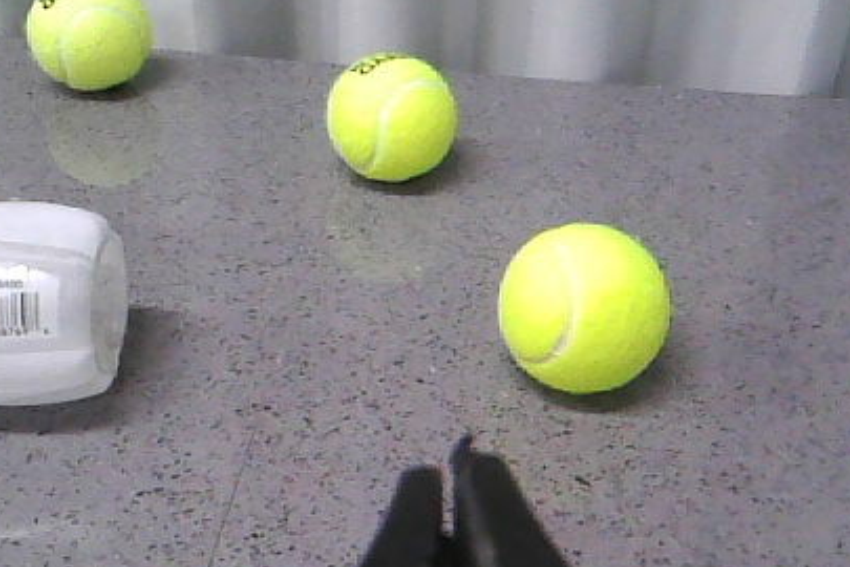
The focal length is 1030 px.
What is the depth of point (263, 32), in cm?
69.6
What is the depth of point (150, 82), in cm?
63.8
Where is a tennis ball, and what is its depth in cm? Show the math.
Location: (584, 295)
Opposite edges: (523, 368), (643, 247)
Size in pixels = sqrt((643 - 523)**2 + (368 - 247)**2) = 170 px
Physical size ~ 6.5 cm
Depth = focal length * physical size / size in pixels = 1030 * 6.5 / 170 = 39.4 cm
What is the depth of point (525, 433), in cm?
39.1
